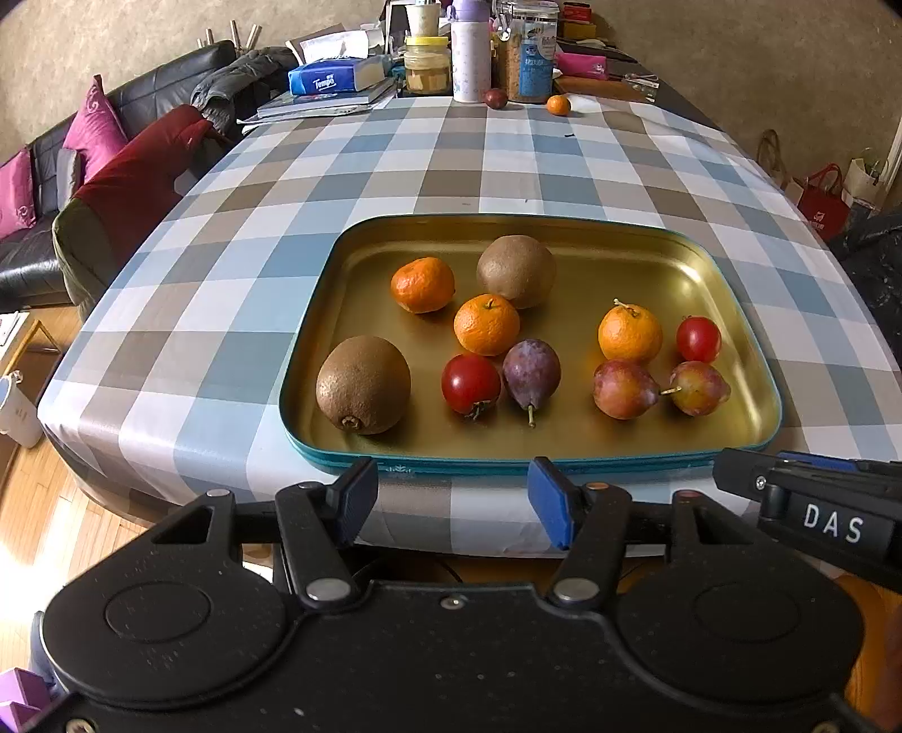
Imagine wiping the image blank with a sideways stroke beginning at the left border. Does the gold tray at [620, 248] vanish ahead of the centre point? No.
Assuming x increases rightward, does the gold tray at [620, 248] have a larger x-coordinate than the image's centre pixel? Yes.
To line the kiwi up vertically with the dark plum in the picture, must the kiwi slide to the right? Yes.
Seen from the camera, does reaching the dark plum from its left put the hand between the kiwi and the dark plum? Yes.
